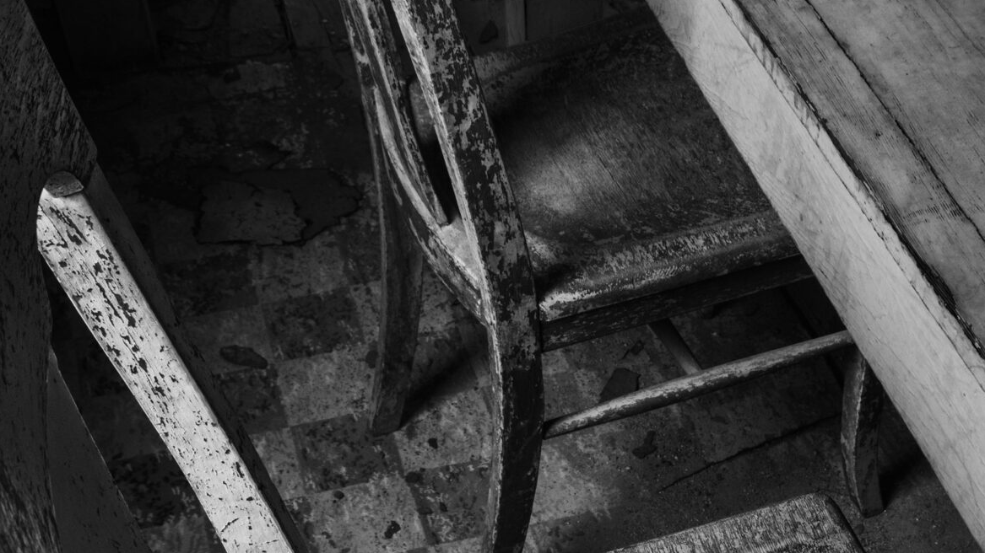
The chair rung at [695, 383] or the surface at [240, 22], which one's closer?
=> The chair rung at [695, 383].
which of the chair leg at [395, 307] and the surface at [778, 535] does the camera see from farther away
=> The chair leg at [395, 307].
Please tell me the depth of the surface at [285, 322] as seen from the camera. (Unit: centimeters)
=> About 214.3 cm.
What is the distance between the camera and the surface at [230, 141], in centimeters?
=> About 234.0 cm.
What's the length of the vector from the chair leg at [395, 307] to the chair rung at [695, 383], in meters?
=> About 0.320 m.
